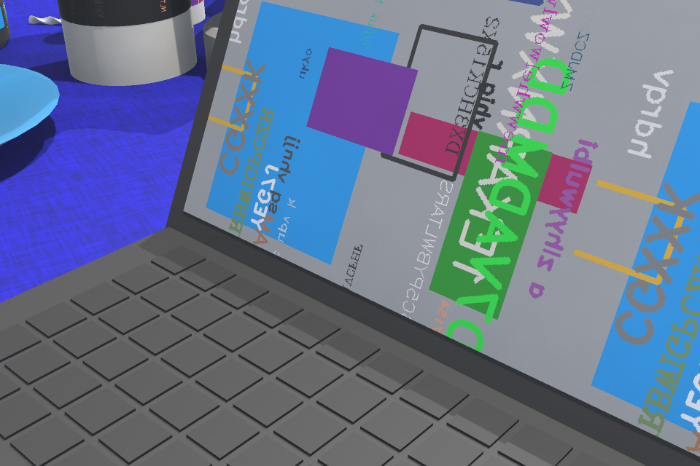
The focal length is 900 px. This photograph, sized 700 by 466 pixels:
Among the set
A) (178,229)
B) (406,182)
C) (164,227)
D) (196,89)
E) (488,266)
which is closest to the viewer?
(488,266)

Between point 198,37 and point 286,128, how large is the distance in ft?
1.192

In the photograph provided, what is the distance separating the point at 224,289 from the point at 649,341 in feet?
0.529

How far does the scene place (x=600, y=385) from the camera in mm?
271

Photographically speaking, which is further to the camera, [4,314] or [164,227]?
[164,227]

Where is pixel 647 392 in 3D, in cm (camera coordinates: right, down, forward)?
(8.7, 4.7, 26.2)

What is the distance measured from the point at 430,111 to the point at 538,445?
0.392 ft

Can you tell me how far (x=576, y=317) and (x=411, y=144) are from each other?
8.6 centimetres

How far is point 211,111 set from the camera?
1.260 feet

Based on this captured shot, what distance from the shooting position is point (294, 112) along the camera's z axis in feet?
1.163

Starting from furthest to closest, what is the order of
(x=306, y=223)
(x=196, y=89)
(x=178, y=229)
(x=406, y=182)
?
(x=196, y=89) > (x=178, y=229) > (x=306, y=223) > (x=406, y=182)

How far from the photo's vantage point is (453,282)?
305 millimetres

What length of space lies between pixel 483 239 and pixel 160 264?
0.140m

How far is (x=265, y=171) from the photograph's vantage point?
362 mm

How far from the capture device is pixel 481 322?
0.976 feet

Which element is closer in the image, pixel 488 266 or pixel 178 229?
pixel 488 266

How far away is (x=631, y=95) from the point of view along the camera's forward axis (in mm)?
271

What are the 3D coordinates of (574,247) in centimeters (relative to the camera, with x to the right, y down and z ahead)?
(7.0, 0.4, 27.9)

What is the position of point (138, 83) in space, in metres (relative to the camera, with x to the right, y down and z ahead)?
(-0.140, -0.100, 0.598)

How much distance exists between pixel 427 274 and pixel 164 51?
1.147 feet

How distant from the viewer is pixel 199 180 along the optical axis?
386 mm

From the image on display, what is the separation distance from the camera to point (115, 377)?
0.303 m

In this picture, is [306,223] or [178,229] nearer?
[306,223]
